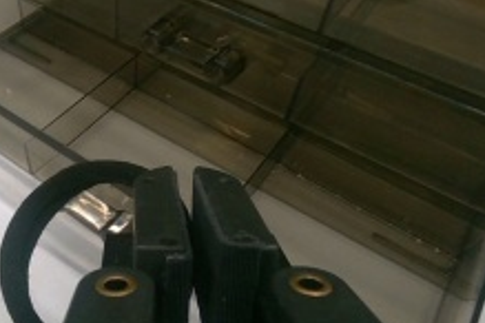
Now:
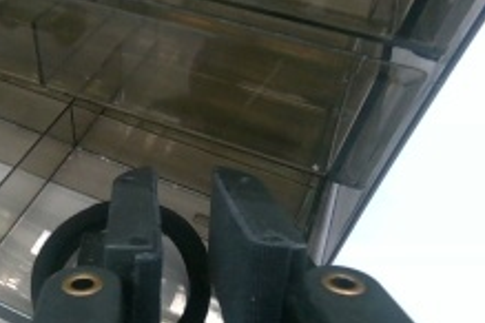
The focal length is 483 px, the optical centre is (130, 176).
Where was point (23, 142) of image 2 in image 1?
[229, 149]
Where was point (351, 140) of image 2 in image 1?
out of view
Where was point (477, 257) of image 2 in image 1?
out of view
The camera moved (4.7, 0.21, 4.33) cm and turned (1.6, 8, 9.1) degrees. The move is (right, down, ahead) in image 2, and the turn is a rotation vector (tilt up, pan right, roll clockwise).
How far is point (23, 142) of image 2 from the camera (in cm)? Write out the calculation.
In image 1: (229, 149)
Lens distortion: small
Corrected for the turn = (229, 149) rotated by (-1.6, -8, -9.1) degrees = (156, 153)
Shift in x = 156 - 23 = 133 px
Pixels from centre = 156 - 130 = 26 px
Depth = (focal length · move right - pixels from centre · move ahead) / shift = (483 · 4.7 - 26 · 4.33) / 133 = (2270.1 - 112.58) / 133 = 2157.52 / 133 = 16.2 cm
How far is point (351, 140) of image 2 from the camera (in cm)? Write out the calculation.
In image 1: out of view, so can't triangulate
Depth by eye ≈ 9.4 cm
